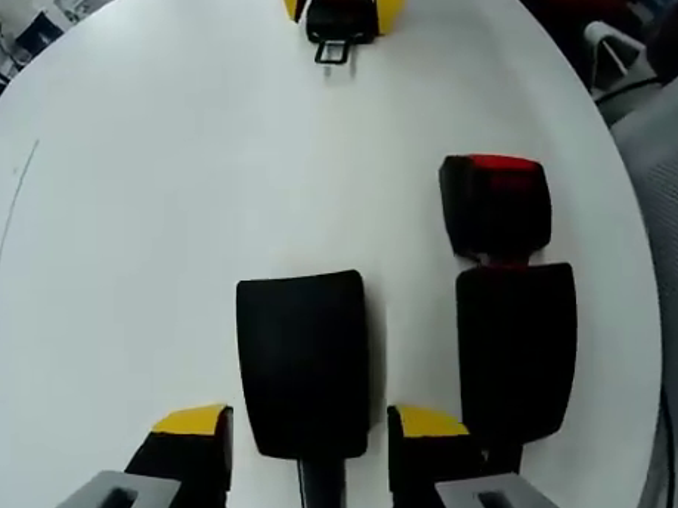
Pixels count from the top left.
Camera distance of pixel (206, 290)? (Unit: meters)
0.157 m
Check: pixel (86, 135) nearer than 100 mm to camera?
No
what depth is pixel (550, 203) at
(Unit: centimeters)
12.5 cm
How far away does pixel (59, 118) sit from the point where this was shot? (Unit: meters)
0.236 m
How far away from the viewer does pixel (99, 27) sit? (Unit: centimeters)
31.7 cm
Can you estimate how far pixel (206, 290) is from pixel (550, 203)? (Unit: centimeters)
18.2 cm
